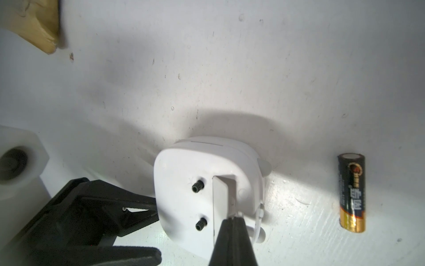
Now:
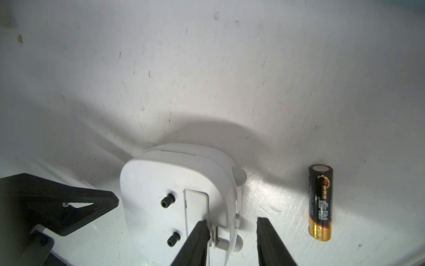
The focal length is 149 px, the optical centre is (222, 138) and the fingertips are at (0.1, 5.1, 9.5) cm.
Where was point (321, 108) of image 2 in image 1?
[349, 96]
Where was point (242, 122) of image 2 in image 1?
[267, 115]
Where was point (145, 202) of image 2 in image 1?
[176, 188]
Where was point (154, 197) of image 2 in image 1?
[185, 183]
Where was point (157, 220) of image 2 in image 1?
[186, 206]
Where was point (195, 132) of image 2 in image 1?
[220, 127]
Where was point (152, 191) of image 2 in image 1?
[183, 178]
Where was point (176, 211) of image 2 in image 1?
[205, 197]
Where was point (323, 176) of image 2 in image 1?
[354, 163]
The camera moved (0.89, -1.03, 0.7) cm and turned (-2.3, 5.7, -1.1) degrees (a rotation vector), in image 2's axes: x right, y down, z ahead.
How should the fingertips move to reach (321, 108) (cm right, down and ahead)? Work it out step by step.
In image 1: (349, 96)
Lens distortion: small
Without the rotation = (349, 96) rotated by (2.3, -5.7, 1.1) degrees = (327, 95)
Shift in y = 95 - 108 = -13 px
Pixels from centre = 95 - 138 = -43 px
Depth = (focal length * move down - pixels from centre * move ahead) / shift = (149 * (-1.03) - (-43) * 0.7) / (-13) = (-153.47 - (-30.1)) / (-13) = -123.37 / (-13) = 9.5 cm
Right of the camera = (x - centre x) * depth / focal length = (321 - 222) * 9.5 / 149 = 6.3 cm
Down from the camera = (y - centre y) * depth / focal length = (108 - 138) * 9.5 / 149 = -1.9 cm
From the fingertips = (right, down, depth) - fingertips = (6.3, -1.9, 9.5) - (0.1, 5.1, 9.5) = (6.2, -7.0, 0.0) cm
Is that point where the fingertips would close? no
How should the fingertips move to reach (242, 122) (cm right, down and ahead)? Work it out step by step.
In image 1: (267, 115)
Lens distortion: small
Without the rotation = (267, 115) rotated by (2.3, -5.7, 1.1) degrees = (252, 110)
Shift in y = 110 - 122 = -12 px
Pixels from centre = 110 - 138 = -28 px
Depth = (focal length * move down - pixels from centre * move ahead) / shift = (149 * (-1.03) - (-28) * 0.7) / (-12) = (-153.47 - (-19.6)) / (-12) = -133.87 / (-12) = 11.2 cm
Right of the camera = (x - centre x) * depth / focal length = (242 - 222) * 11.2 / 149 = 1.5 cm
Down from the camera = (y - centre y) * depth / focal length = (122 - 138) * 11.2 / 149 = -1.2 cm
From the fingertips = (right, down, depth) - fingertips = (1.5, -1.2, 11.2) - (0.1, 5.1, 9.5) = (1.4, -6.3, 1.7) cm
Is that point where the fingertips would close? no
